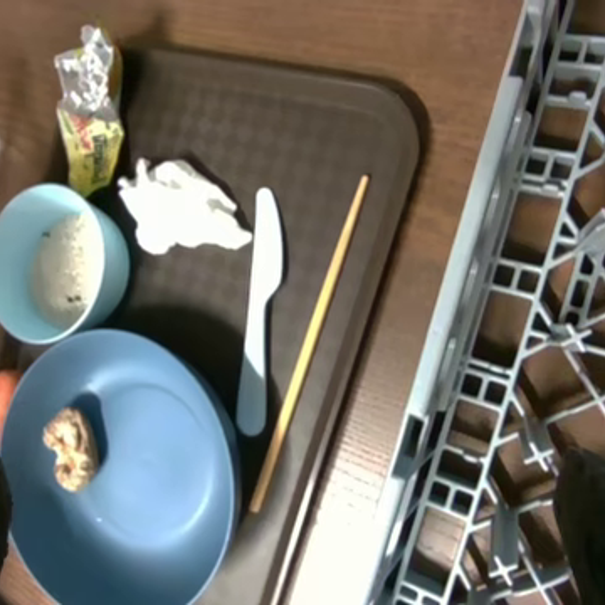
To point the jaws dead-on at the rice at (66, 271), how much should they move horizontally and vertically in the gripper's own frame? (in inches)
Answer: 7.1 in left and 3.5 in down.
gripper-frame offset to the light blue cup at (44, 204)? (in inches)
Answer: 7.5 in left, 1.4 in down and 13.4 in forward.
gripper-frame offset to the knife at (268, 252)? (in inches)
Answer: 0.6 in left, 2.2 in down and 11.3 in forward.
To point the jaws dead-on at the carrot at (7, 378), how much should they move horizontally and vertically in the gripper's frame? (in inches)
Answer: 9.1 in left and 6.7 in down.
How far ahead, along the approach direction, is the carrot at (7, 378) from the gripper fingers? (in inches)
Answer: 11.9 in.
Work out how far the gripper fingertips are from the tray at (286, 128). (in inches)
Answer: 13.0 in.
